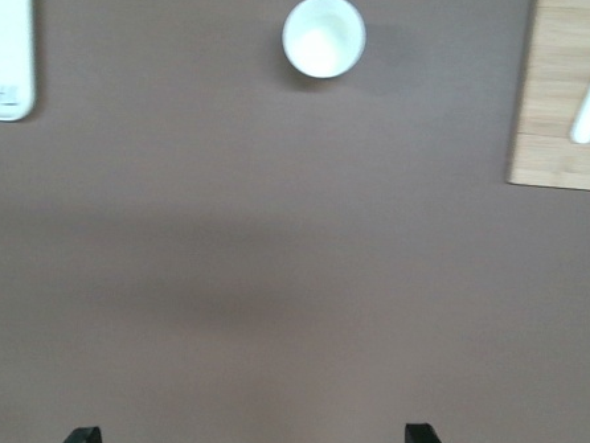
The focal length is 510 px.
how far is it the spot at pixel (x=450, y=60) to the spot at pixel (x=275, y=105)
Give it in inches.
~7.9 in
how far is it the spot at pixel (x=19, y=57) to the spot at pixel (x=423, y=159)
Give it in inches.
~19.3 in
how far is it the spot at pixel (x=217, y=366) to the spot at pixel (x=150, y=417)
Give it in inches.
~4.8 in
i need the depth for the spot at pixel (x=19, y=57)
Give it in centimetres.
Around 60.9 cm.
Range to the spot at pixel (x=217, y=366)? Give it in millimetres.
Somewhere near 653 mm.
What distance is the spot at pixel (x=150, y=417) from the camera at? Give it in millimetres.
Its depth is about 671 mm.
